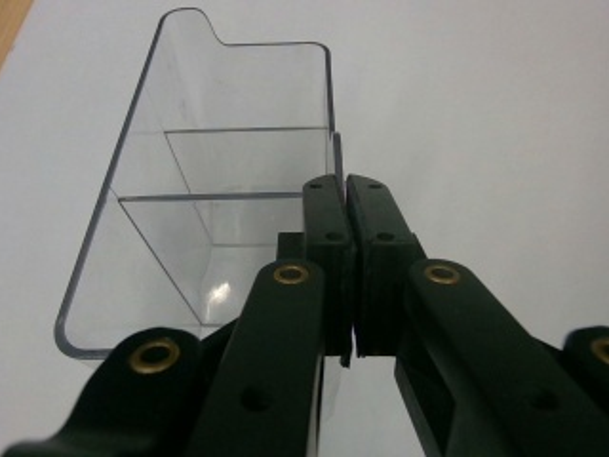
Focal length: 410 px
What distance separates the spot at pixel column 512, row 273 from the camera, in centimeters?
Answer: Its depth is about 22.2 centimeters.
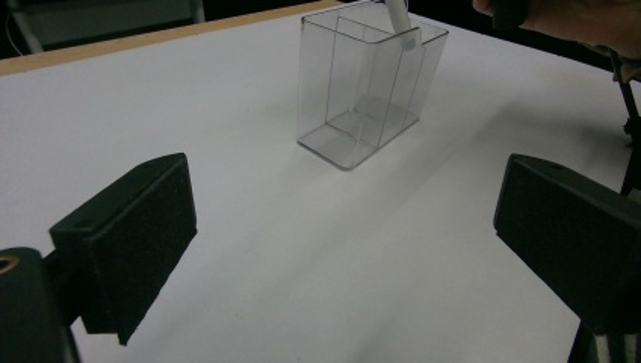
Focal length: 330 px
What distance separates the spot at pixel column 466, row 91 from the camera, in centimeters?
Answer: Its depth is about 39.8 centimeters.
